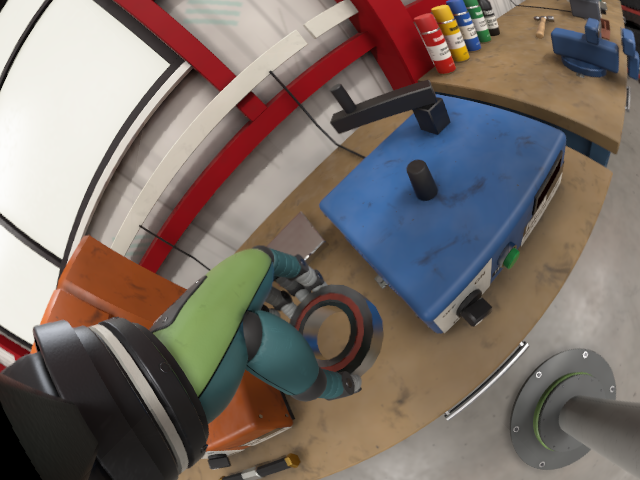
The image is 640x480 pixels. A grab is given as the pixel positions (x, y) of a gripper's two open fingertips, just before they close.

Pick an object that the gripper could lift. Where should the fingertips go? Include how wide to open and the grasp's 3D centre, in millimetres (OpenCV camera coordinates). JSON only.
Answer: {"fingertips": [[416, 207], [429, 163]], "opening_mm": 72, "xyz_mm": [129, -70, 277]}

